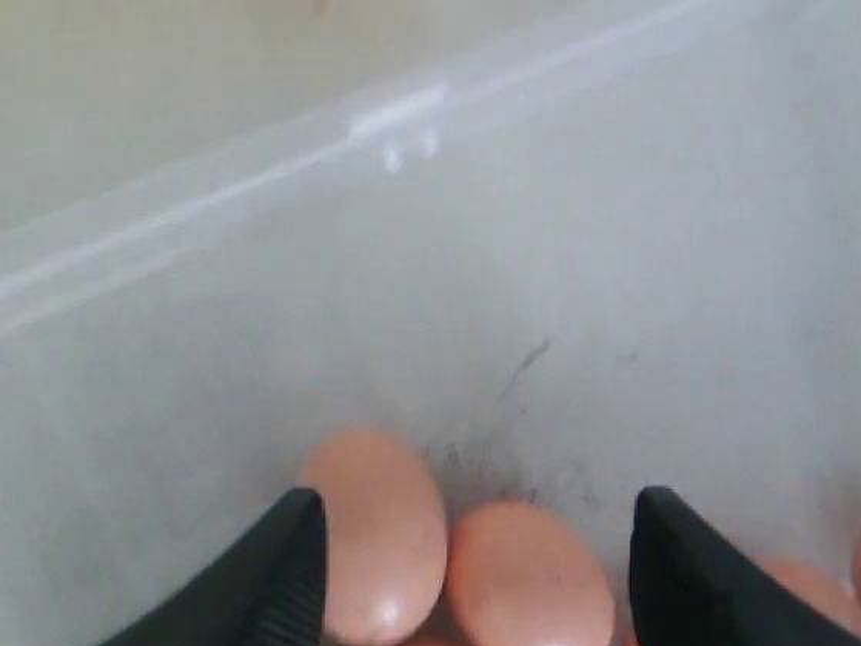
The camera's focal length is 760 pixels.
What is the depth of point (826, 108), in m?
0.305
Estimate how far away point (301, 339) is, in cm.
24.0
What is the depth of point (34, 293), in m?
0.219
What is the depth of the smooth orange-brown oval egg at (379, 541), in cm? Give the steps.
Actual span ≈ 5.7 cm
Endpoints: (359, 427), (398, 642)
Apparent span = √((398 - 359)² + (642 - 427)²) = 219 px
Distance = focal length × actual span / apparent span = 760 × 5.7 / 219 = 19.8 cm
